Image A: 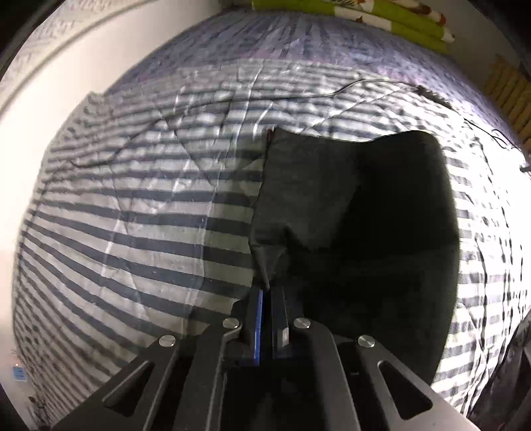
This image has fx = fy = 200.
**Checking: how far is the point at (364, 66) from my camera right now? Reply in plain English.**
0.239 m, roughly.

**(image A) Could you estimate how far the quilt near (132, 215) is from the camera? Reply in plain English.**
The depth is 0.166 m.

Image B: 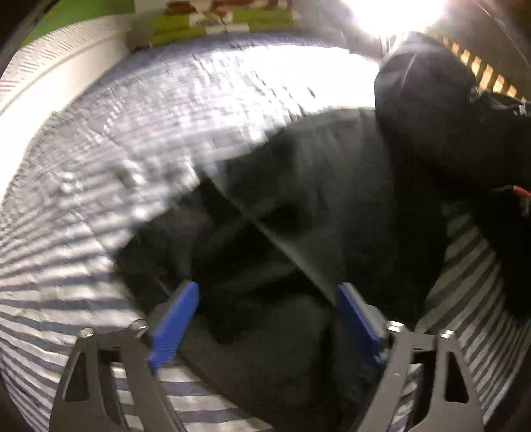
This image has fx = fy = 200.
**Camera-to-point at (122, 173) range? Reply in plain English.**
Around 0.178 m.

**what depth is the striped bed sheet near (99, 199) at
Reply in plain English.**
0.163 m, roughly.

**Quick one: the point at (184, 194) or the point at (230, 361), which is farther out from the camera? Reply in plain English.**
The point at (184, 194), it's more distant.

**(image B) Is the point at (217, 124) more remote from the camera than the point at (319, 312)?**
Yes.

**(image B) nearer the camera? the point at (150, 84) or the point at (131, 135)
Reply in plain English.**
The point at (131, 135) is in front.

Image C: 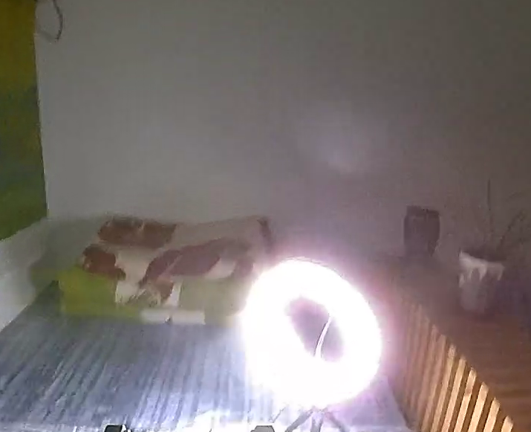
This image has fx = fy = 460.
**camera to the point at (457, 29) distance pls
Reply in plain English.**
About 1.982 m from the camera.

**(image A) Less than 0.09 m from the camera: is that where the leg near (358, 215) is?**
No.

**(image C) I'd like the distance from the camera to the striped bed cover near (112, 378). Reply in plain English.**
It's roughly 1.266 m from the lens.

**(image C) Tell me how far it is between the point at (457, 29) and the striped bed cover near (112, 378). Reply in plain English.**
Just about 2.112 m.

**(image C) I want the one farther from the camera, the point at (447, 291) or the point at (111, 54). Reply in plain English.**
The point at (111, 54) is the more distant one.

